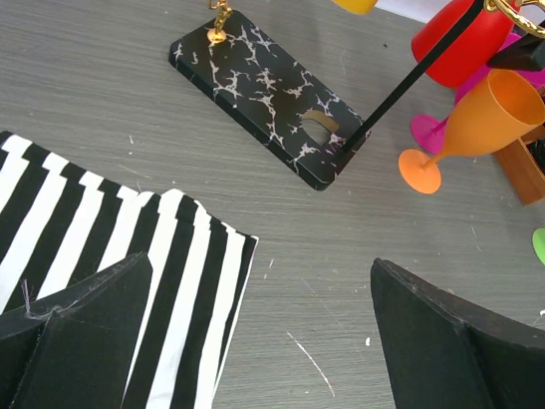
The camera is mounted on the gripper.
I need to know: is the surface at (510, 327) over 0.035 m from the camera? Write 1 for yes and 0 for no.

1

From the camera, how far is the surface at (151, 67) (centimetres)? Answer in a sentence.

The z-distance from the camera to the surface at (151, 67) is 47.9 cm.

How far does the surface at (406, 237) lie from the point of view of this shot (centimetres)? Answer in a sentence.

The surface at (406, 237) lies at roughly 51.1 cm from the camera.

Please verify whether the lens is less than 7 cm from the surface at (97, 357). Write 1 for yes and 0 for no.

0

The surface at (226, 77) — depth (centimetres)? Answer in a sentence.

The estimated depth of the surface at (226, 77) from the camera is 49.1 cm.

